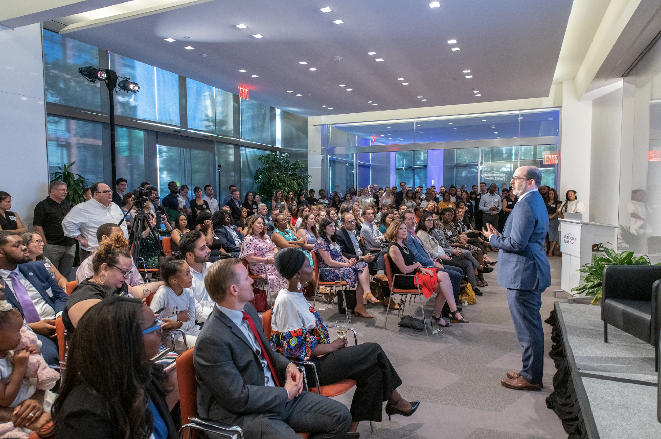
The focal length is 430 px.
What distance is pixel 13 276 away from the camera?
3092mm

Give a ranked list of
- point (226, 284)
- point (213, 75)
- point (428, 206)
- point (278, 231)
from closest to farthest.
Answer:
point (226, 284) → point (278, 231) → point (428, 206) → point (213, 75)

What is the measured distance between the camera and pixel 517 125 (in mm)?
13734

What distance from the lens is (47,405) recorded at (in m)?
2.20

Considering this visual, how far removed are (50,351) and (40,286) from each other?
0.77 metres

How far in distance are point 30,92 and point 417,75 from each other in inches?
284

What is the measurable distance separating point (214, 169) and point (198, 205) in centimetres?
330

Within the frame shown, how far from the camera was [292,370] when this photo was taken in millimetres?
2211

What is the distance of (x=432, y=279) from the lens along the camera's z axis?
4910mm

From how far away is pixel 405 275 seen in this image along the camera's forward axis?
16.1 feet

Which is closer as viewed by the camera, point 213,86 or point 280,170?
point 213,86

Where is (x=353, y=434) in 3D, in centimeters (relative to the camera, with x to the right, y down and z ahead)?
(13, 122, 245)

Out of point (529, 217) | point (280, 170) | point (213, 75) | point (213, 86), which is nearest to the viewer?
point (529, 217)

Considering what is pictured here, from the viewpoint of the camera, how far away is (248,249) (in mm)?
5797

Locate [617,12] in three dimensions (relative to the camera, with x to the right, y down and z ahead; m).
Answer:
(4.18, -3.02, 6.29)

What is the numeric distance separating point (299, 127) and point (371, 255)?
11.0 metres

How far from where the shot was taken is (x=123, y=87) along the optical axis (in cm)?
723

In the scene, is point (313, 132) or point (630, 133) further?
point (313, 132)

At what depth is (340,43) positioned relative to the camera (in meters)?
7.48

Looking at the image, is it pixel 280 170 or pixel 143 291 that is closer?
pixel 143 291

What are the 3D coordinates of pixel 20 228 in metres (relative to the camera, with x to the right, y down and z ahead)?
(-3.96, 0.12, 5.51)

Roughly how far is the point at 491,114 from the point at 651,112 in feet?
26.1

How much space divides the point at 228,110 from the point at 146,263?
8006mm
